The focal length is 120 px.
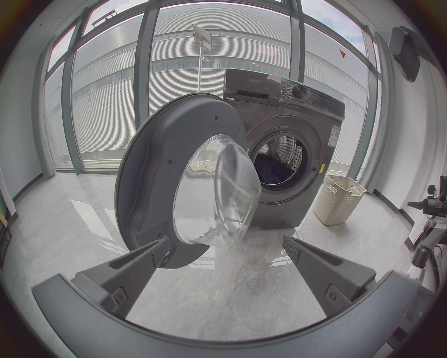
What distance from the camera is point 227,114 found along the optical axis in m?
0.248

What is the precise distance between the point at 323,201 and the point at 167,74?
178.1 cm

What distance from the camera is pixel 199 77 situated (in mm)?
905

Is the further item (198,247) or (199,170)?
(198,247)

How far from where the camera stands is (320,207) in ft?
2.670

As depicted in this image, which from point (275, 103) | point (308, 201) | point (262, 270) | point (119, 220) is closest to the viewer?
point (119, 220)

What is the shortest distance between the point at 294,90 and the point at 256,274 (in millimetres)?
831

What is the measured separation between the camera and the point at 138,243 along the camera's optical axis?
141 mm

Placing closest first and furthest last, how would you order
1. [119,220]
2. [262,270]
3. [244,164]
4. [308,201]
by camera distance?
1. [119,220]
2. [244,164]
3. [262,270]
4. [308,201]

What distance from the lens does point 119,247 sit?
0.517m

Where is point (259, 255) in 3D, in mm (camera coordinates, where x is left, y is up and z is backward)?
(-203, -429, -589)

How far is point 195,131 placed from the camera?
0.596ft

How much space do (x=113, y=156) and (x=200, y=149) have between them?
5.689 feet

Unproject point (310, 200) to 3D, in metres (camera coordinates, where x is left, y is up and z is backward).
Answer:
(-0.524, -0.134, -0.624)

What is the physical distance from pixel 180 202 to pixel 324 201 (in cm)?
105.7

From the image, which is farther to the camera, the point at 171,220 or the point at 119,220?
the point at 171,220

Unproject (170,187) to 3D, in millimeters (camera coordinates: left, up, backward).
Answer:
(77, -12, -168)

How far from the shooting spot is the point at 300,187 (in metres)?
0.582

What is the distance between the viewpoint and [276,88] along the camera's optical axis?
1.179 feet

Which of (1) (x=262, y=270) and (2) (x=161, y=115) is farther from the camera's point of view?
(1) (x=262, y=270)

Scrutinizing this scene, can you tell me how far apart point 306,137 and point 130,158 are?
0.611 meters

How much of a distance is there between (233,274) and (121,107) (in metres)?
1.762

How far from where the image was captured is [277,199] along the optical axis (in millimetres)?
620
